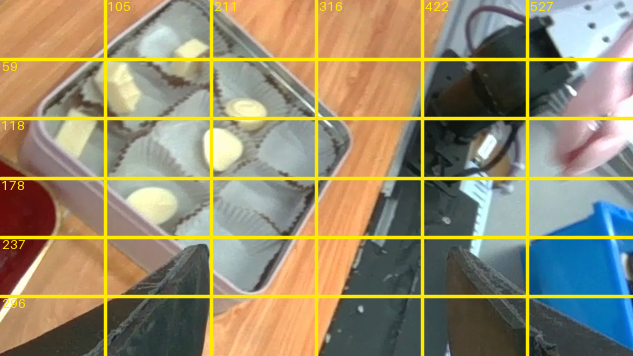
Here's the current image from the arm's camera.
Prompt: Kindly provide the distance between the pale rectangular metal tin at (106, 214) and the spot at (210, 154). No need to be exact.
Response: 4 inches

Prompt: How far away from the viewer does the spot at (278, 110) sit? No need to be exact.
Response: 19 inches

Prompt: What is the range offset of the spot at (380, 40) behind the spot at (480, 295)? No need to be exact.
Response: 22 inches

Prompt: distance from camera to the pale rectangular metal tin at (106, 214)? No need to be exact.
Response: 15 inches

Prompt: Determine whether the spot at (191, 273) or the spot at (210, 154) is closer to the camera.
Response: The spot at (191, 273)

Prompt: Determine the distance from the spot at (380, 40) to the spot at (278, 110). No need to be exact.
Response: 9 inches

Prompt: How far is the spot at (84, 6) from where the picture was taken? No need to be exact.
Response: 18 inches

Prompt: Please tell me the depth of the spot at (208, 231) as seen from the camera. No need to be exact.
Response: 17 inches

